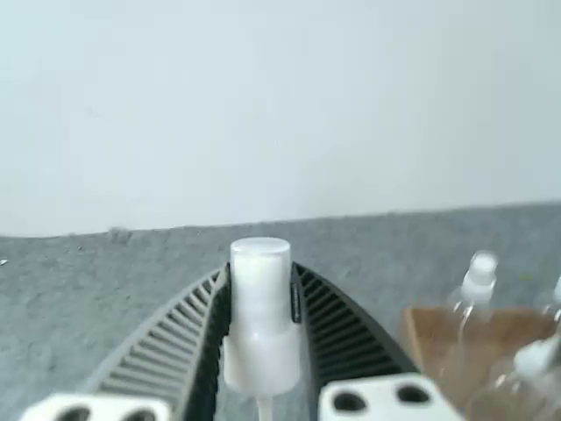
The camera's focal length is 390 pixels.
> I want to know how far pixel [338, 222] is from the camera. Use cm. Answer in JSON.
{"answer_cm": 58.9}
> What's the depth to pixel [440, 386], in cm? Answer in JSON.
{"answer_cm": 37.9}
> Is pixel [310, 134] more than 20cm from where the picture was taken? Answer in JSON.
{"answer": true}
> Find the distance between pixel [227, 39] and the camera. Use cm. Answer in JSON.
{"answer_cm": 46.0}
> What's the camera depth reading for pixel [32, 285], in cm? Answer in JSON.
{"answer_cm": 51.6}
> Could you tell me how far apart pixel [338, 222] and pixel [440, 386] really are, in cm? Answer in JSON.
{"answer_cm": 26.7}
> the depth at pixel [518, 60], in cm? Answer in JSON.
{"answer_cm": 50.3}
